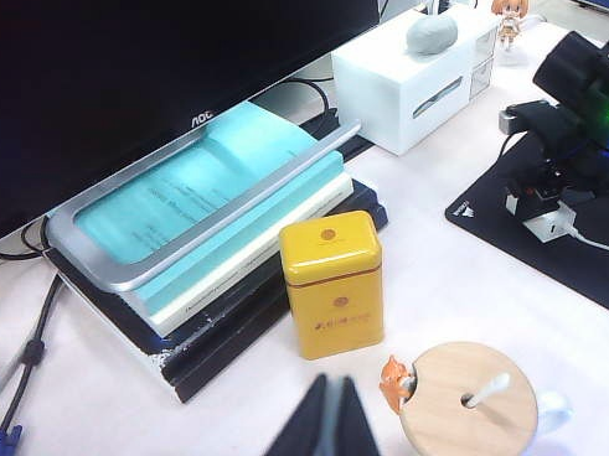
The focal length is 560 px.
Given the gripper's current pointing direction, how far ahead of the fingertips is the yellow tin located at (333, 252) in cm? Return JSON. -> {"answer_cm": 31.2}
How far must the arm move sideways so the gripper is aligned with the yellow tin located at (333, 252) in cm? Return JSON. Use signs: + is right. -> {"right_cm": -4.1}
